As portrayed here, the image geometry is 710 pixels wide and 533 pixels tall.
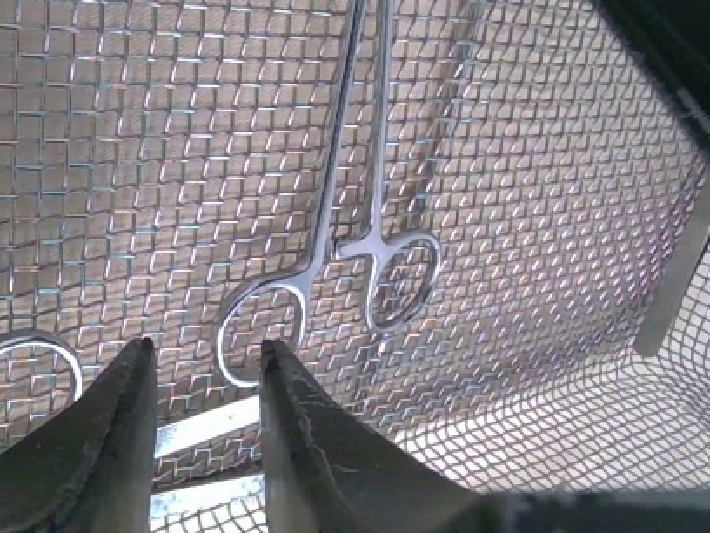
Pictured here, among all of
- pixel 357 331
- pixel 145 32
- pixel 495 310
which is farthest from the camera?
pixel 495 310

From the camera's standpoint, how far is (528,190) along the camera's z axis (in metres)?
0.24

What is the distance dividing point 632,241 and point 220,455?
180mm

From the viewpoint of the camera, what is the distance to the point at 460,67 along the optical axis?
7.70 inches

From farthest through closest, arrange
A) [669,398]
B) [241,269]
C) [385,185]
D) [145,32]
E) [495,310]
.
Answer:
1. [669,398]
2. [495,310]
3. [385,185]
4. [241,269]
5. [145,32]

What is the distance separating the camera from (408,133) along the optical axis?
195mm

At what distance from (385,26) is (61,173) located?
3.19 inches

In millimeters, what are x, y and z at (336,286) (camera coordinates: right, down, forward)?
(-6, 5, 203)

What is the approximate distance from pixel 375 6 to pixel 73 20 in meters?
0.07

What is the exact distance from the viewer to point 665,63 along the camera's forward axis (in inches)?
4.46

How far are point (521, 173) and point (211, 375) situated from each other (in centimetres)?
11.2

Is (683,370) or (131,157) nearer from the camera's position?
(131,157)

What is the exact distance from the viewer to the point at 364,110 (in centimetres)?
18.1

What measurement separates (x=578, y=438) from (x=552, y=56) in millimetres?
168

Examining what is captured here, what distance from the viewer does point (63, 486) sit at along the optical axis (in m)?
0.07

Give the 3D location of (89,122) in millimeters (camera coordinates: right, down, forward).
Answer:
(-49, -27, 133)

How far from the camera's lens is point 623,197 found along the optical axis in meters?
0.28

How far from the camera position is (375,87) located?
0.18 m

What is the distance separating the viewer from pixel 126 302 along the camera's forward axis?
0.518 feet

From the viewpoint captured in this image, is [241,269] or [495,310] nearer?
[241,269]

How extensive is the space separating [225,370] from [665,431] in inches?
7.91

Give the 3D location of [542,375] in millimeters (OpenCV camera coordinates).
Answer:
(70, 42, 308)

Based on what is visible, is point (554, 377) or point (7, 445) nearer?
point (7, 445)
